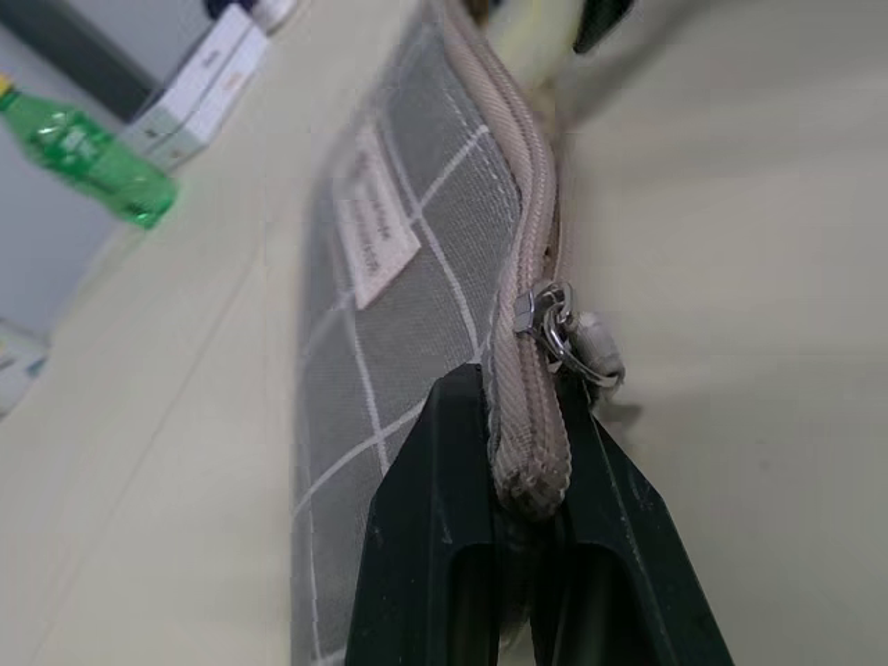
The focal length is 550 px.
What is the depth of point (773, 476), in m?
0.101
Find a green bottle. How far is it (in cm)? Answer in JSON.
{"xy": [65, 142], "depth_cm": 43.6}
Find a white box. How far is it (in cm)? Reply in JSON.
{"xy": [171, 111], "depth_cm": 50.5}
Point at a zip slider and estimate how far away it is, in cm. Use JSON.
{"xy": [547, 318], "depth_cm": 7.7}
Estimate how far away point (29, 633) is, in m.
0.243
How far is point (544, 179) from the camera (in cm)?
9.9
